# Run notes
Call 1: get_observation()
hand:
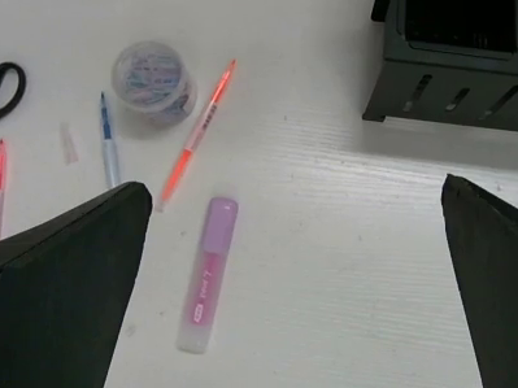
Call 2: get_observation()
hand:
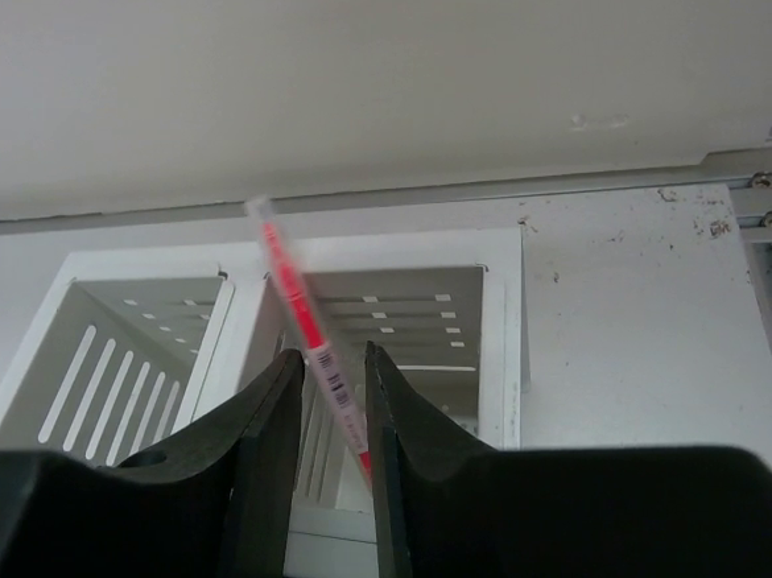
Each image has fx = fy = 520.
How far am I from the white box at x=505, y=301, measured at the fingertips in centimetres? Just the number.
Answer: 5.2
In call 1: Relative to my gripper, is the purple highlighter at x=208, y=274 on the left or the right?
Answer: left
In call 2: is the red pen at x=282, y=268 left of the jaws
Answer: Yes.
